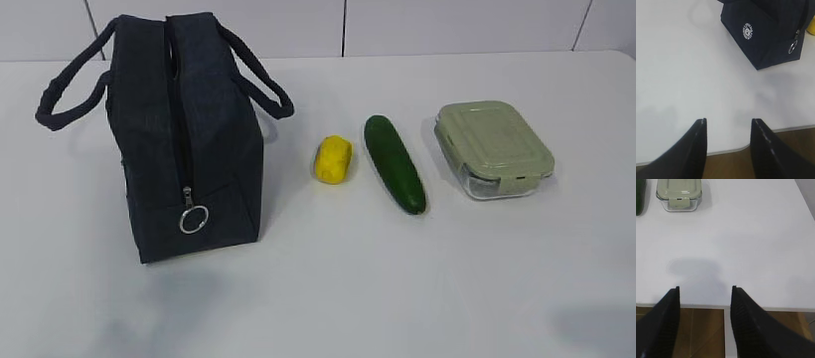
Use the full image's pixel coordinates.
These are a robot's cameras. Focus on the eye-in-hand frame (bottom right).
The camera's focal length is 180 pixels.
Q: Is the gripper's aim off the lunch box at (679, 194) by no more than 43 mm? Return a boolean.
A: False
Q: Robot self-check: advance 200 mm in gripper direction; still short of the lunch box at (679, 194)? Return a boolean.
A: True
